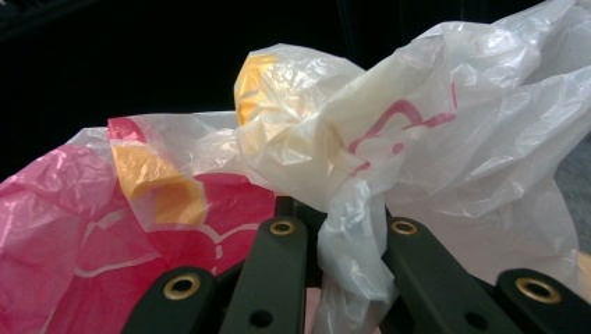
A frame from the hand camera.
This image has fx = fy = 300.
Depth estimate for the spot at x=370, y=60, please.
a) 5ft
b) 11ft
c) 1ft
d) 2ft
a

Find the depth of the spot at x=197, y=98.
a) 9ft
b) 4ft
b

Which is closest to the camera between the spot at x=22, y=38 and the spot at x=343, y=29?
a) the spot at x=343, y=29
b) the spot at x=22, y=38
b

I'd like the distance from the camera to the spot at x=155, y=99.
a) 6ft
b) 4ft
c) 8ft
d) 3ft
b

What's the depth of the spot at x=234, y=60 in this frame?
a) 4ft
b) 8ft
a

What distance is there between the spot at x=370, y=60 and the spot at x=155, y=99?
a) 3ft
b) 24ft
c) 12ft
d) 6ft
a

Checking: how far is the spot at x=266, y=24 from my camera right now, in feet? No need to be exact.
4ft

